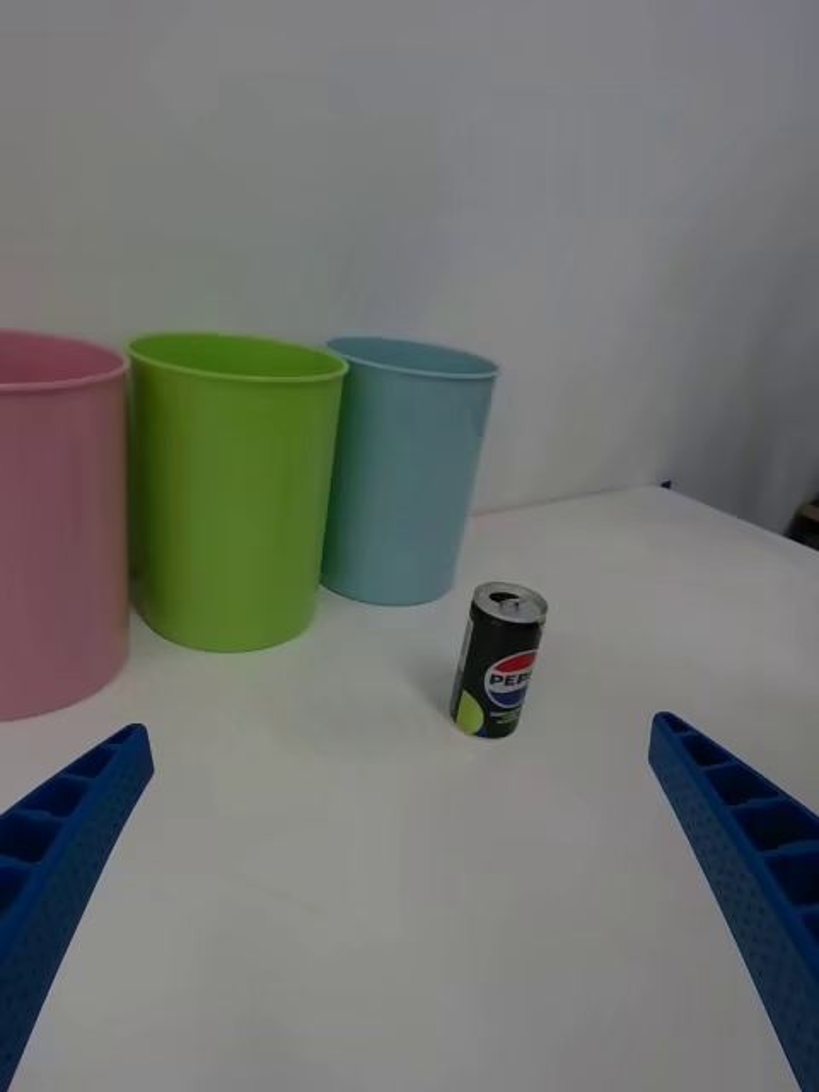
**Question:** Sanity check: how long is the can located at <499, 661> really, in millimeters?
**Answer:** 109

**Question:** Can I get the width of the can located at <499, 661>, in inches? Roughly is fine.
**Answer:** 2

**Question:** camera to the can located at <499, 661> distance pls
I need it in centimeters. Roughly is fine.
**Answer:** 43

